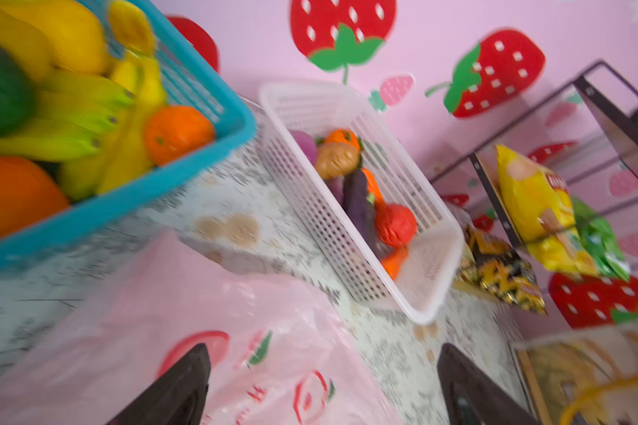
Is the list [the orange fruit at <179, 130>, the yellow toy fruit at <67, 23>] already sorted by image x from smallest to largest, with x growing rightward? no
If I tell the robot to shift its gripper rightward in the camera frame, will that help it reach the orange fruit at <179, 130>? no
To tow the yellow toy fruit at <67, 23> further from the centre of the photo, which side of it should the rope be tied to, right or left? left
